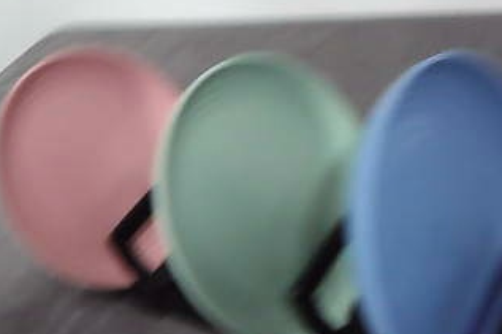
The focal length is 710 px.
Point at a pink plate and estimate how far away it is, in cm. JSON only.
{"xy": [78, 127], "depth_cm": 60.2}
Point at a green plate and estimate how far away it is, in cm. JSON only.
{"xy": [251, 167], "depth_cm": 48.7}
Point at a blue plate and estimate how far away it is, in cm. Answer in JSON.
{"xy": [455, 198], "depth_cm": 41.8}
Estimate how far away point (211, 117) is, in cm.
46.7
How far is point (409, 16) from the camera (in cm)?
78.4
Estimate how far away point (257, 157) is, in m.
0.49
